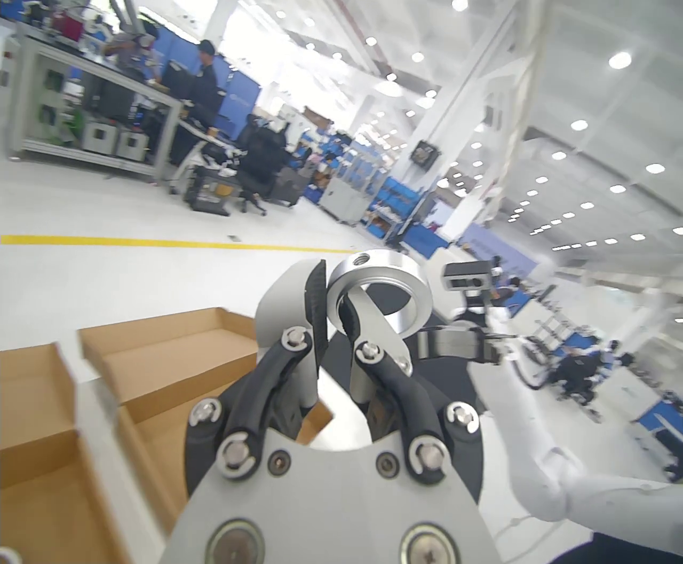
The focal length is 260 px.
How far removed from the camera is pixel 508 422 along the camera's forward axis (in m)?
0.448

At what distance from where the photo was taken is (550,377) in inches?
171.88

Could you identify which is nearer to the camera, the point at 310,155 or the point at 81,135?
the point at 81,135

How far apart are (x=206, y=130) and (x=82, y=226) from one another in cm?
164.0

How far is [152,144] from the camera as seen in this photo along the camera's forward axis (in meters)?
2.640

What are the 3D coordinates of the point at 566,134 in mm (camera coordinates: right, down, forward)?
(5057, -3263, 5088)

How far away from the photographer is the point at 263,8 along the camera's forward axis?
494.9 cm

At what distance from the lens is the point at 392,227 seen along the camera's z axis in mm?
6351

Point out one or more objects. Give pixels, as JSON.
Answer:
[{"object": "silver ring", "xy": [413, 280]}]

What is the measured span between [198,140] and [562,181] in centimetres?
806.5

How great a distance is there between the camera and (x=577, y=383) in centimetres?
409.4

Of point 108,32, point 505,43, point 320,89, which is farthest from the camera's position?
point 320,89

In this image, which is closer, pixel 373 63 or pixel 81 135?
pixel 81 135

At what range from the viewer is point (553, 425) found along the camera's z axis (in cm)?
310.7

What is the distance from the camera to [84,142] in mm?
2056

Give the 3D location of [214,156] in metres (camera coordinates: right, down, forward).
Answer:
(-1.420, -1.543, 2.998)

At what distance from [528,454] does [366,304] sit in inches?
21.39

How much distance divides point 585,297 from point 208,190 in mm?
7683
